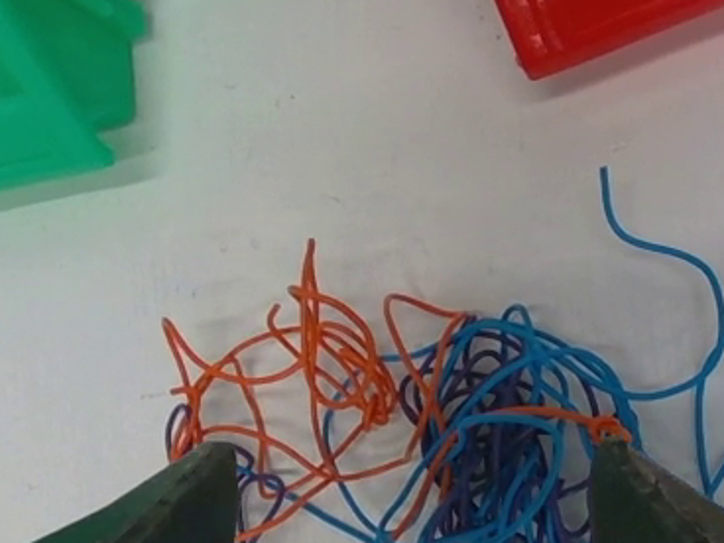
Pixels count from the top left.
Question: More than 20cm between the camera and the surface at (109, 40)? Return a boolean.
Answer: True

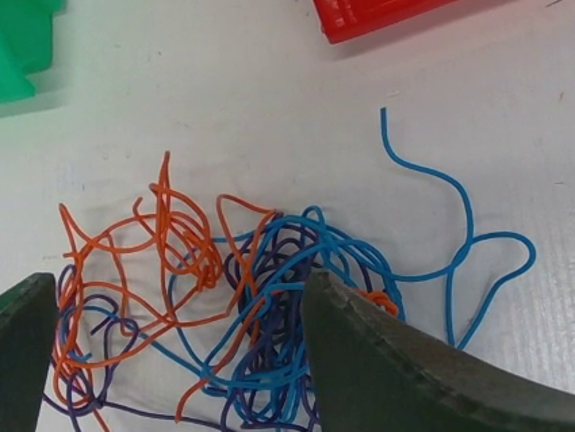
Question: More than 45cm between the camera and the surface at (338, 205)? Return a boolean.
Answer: False

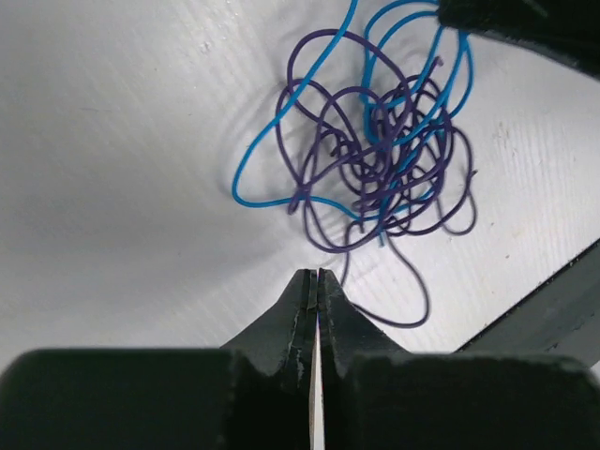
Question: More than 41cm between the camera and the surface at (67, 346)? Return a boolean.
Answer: False

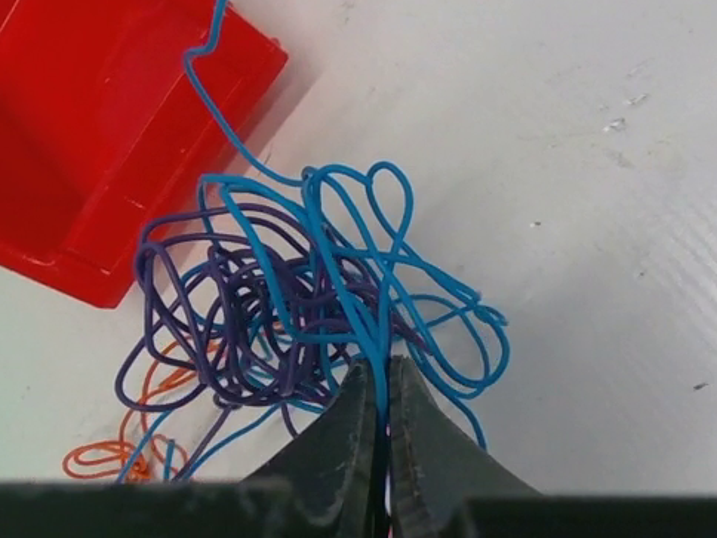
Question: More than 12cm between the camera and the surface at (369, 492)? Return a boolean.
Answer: False

